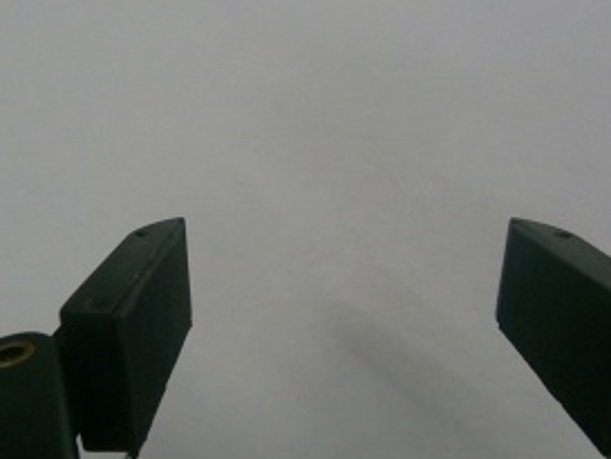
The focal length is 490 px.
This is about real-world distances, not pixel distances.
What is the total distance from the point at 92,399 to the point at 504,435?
116 mm

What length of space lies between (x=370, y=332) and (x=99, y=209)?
104 mm

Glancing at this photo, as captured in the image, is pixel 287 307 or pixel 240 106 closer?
pixel 287 307

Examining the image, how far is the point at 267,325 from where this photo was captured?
15.4 cm

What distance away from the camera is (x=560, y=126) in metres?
0.179

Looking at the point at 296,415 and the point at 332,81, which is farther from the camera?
the point at 332,81

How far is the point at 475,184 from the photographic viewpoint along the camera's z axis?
17.0 cm

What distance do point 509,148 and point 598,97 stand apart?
0.043 m

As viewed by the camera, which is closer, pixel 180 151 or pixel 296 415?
pixel 296 415

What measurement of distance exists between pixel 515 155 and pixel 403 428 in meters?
0.102

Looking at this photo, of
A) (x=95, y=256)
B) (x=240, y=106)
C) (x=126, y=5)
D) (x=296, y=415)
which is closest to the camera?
(x=296, y=415)

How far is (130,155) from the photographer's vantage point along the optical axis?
182 mm

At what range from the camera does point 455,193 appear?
0.556 feet

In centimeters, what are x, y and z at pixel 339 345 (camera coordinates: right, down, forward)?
(1.0, 3.6, 15.0)

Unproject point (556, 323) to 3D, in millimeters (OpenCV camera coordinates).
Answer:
(42, 16, 81)

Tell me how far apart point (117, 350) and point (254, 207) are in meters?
0.108

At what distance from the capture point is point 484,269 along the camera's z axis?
158 millimetres

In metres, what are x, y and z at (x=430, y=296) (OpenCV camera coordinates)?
(0.040, 0.021, 0.155)

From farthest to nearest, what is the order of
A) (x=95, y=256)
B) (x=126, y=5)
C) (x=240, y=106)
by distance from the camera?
1. (x=126, y=5)
2. (x=240, y=106)
3. (x=95, y=256)

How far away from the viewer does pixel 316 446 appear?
139 mm

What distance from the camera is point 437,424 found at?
5.50 inches

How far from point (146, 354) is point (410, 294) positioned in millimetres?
100

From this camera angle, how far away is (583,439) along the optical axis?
13.6cm
